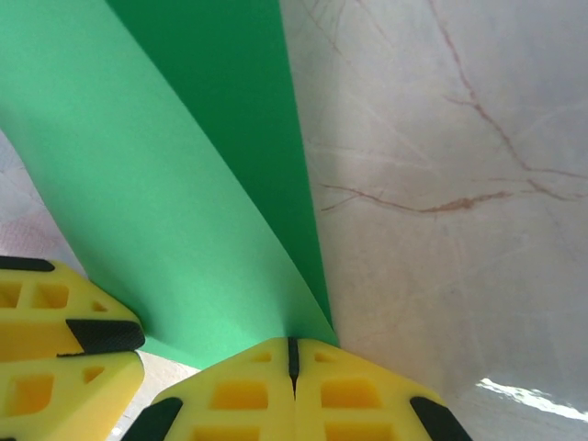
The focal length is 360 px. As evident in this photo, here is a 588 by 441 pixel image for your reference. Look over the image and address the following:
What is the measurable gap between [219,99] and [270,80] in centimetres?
1.2

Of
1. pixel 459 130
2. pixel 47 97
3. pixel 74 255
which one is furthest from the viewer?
pixel 74 255

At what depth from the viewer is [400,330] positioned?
2.93 inches

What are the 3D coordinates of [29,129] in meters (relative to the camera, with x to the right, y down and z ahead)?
(-0.079, -0.028, 0.108)

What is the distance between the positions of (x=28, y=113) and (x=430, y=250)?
0.378ft

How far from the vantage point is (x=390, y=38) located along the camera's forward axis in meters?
0.052

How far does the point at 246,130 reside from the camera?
0.071m

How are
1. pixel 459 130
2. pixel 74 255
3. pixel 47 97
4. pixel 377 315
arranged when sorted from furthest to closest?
pixel 74 255
pixel 47 97
pixel 377 315
pixel 459 130

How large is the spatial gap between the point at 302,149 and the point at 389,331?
4.2 cm

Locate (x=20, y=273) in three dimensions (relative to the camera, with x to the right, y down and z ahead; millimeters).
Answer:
(-88, 17, 117)

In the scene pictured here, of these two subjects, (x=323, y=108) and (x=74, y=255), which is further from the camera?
(x=74, y=255)

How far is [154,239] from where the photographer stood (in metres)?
0.101

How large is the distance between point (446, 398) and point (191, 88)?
0.084m

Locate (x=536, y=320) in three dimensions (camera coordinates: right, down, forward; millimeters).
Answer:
(41, 16, 60)

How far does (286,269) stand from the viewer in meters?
0.082

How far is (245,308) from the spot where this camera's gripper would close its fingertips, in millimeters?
18

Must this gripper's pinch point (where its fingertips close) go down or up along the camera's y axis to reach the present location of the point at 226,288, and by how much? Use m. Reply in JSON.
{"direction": "up", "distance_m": 0.018}

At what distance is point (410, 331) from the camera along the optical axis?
73 mm

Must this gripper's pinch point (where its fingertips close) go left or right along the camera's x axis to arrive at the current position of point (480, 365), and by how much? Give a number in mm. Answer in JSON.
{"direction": "right", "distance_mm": 35}

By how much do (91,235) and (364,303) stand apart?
9.2 cm

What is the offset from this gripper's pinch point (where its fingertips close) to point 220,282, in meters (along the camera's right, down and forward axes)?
(-0.020, -0.019, 0.002)

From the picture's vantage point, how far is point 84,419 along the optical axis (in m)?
0.097

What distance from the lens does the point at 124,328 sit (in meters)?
0.121

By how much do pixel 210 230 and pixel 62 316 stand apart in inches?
2.49

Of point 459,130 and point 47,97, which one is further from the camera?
point 47,97

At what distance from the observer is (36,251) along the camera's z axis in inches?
5.77

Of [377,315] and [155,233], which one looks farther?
[155,233]
